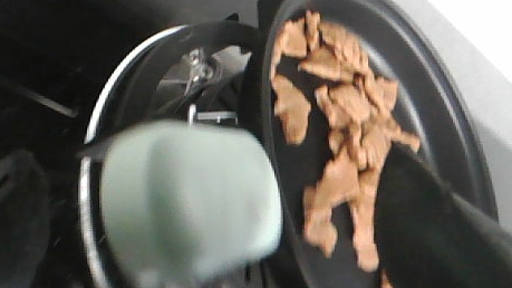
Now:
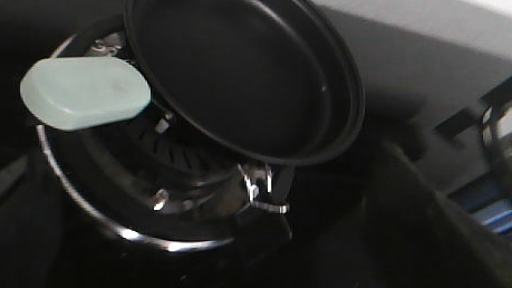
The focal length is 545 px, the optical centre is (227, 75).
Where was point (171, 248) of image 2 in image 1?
out of view
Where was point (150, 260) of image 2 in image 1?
out of view
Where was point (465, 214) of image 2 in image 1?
on the gripper
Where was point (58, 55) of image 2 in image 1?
[142, 61]
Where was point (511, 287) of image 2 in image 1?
on the gripper
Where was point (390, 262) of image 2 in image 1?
on the gripper
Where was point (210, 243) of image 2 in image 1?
out of view
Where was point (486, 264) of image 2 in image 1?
on the gripper
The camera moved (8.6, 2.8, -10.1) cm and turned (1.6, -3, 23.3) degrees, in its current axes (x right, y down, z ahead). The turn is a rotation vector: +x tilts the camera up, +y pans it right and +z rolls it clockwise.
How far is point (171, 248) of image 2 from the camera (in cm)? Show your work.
In image 1: out of view, so can't triangulate
Depth ≈ 32.9 cm
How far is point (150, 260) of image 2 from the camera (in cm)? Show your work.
In image 1: out of view, so can't triangulate
Depth ≈ 32.0 cm
